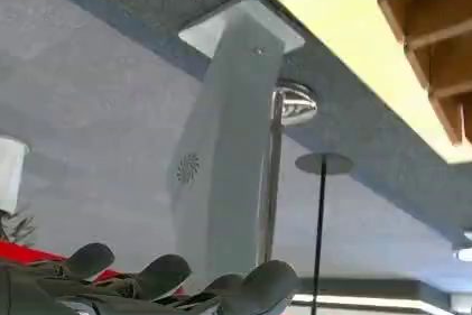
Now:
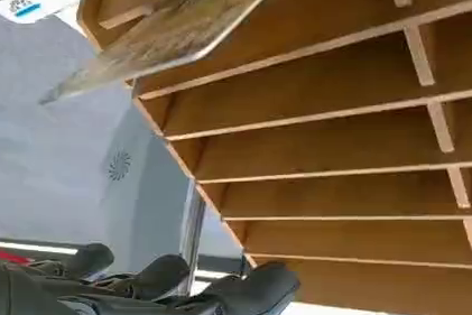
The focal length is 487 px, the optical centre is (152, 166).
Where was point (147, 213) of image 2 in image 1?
[220, 213]
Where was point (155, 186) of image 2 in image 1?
[226, 185]
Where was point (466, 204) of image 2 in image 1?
out of view
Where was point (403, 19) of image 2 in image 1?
out of view
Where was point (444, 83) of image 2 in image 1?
out of view
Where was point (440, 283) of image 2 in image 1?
out of view
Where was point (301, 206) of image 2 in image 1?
out of view
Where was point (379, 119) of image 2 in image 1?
out of view
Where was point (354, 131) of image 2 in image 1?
out of view
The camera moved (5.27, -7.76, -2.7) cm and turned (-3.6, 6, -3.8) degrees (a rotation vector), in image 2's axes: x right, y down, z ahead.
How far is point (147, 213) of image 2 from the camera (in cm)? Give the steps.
In image 1: (220, 213)
Lens distortion: small
Corrected for the turn = (220, 213) rotated by (3.6, -6, 3.8) degrees = (166, 185)
Shift in y = 185 - 213 = -28 px
Pixels from centre = 185 - 166 = 19 px
Depth = (focal length * move down - pixels from centre * move ahead) / shift = (487 * (-7.76) - 19 * (-2.7)) / (-28) = (-3779.12 - (-51.3)) / (-28) = -3727.82 / (-28) = 133.1 cm
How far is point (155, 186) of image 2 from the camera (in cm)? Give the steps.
In image 1: (226, 185)
Lens distortion: small
Corrected for the turn = (226, 185) rotated by (3.6, -6, 3.8) degrees = (174, 157)
Shift in y = 157 - 186 = -29 px
Pixels from centre = 157 - 166 = -9 px
Depth = (focal length * move down - pixels from centre * move ahead) / shift = (487 * (-7.76) - (-9) * (-2.7)) / (-29) = (-3779.12 - 24.3) / (-29) = -3803.42 / (-29) = 131.2 cm
